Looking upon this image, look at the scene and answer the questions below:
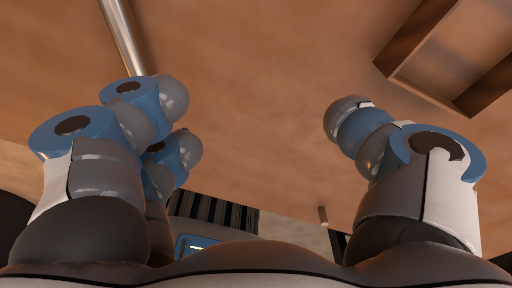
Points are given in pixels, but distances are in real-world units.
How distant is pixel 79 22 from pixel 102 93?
0.172 metres

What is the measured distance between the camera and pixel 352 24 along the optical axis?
19.8 centimetres

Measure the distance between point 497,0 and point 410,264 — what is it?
0.252m

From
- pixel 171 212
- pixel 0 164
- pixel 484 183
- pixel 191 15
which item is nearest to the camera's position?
pixel 191 15

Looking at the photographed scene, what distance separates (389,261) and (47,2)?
0.282m

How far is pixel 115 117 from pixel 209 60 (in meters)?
0.164

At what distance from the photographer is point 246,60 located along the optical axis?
0.724ft

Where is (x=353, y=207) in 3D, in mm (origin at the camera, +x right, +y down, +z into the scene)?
(161, 105, 384)

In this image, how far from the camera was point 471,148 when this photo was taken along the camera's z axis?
0.236 feet

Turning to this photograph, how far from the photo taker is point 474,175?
0.064 metres

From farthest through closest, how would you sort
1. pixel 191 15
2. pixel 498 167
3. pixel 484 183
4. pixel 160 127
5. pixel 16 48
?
pixel 484 183
pixel 498 167
pixel 16 48
pixel 191 15
pixel 160 127

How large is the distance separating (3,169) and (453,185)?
2.351 meters

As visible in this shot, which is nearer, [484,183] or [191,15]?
[191,15]

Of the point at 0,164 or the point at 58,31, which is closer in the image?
the point at 58,31

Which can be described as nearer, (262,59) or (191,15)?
(191,15)

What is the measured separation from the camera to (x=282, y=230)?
2.096m

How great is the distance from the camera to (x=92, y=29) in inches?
8.03

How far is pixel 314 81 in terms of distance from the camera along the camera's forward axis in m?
0.234

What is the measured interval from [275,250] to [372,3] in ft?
0.715

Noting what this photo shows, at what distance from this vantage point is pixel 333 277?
0.035 m

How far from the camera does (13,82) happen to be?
240 mm

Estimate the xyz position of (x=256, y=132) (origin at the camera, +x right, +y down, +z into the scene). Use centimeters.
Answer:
(0.1, -1.4, 27.9)

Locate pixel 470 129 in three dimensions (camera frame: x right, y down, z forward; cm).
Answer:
(25.2, -1.7, 27.2)
